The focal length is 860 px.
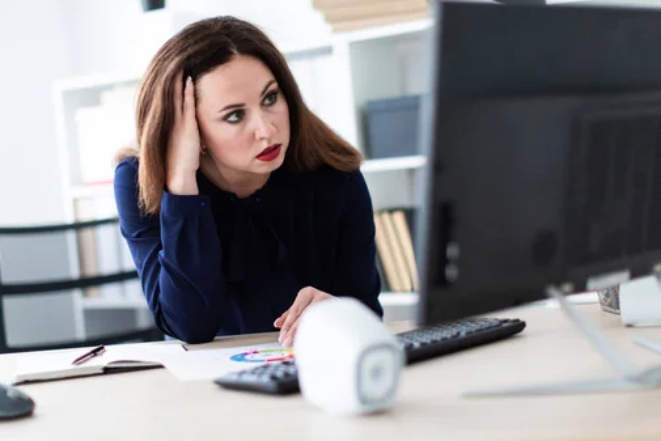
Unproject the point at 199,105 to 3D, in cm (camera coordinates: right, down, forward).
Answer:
(-23, -21, 154)

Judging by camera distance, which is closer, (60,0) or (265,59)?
(265,59)

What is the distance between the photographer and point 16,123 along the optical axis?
10.4 ft

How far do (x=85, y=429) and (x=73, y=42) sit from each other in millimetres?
2841

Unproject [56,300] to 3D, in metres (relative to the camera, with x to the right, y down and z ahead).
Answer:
(-1.00, 0.29, 3.14)

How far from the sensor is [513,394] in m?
0.86

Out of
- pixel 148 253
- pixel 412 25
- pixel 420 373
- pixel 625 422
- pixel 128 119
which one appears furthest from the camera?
pixel 128 119

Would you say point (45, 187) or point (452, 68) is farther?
point (45, 187)

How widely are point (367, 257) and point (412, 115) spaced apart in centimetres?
89

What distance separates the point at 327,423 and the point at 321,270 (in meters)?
0.87

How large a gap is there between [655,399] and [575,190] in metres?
0.21

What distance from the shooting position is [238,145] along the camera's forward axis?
1.50 meters

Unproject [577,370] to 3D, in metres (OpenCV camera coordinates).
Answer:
(0.27, 0.17, 0.96)

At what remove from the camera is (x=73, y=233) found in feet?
9.03

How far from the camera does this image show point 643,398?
0.82 metres

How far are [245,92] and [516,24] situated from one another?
78cm

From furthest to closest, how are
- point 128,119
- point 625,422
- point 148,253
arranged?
1. point 128,119
2. point 148,253
3. point 625,422

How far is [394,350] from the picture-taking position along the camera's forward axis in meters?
0.82

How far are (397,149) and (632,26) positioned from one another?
5.33 ft

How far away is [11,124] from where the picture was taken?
10.3 feet

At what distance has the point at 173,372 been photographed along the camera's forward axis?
3.62 ft

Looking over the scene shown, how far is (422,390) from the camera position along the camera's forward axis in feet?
2.97

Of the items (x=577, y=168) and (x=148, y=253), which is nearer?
(x=577, y=168)
